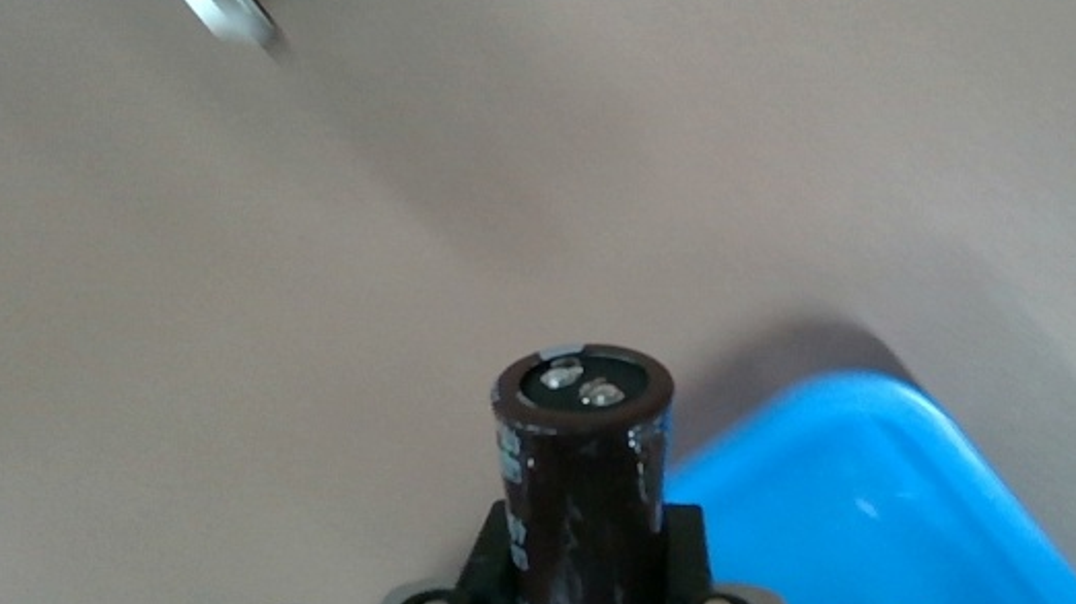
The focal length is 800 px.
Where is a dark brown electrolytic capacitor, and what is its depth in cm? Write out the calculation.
Location: (584, 532)
Edges: (509, 544), (665, 526)
Apparent size = sqrt((665 - 509)**2 + (544 - 526)**2) = 157 px
Physical size ~ 2.6 cm
Distance = focal length * physical size / apparent size = 800 * 2.6 / 157 = 13.2 cm
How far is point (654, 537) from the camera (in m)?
0.133
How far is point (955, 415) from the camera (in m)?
0.291
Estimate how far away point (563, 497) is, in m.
0.123
